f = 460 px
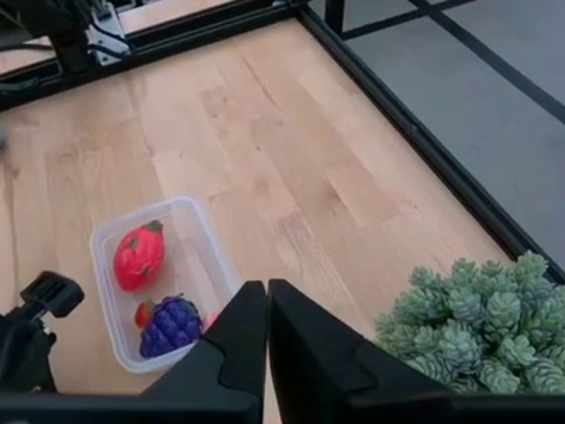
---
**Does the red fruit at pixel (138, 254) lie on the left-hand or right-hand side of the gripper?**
Left

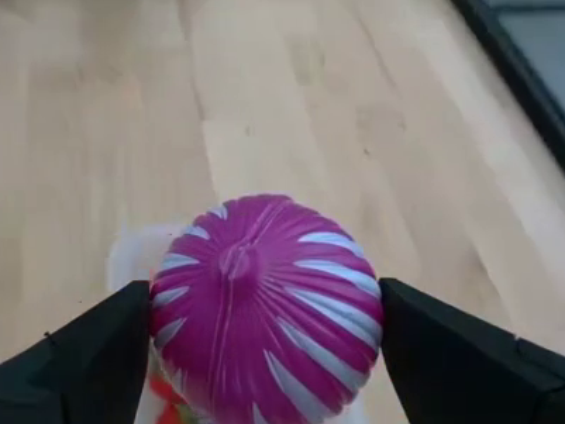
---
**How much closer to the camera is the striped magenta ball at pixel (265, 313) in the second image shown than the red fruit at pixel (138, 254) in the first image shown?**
37.0 cm

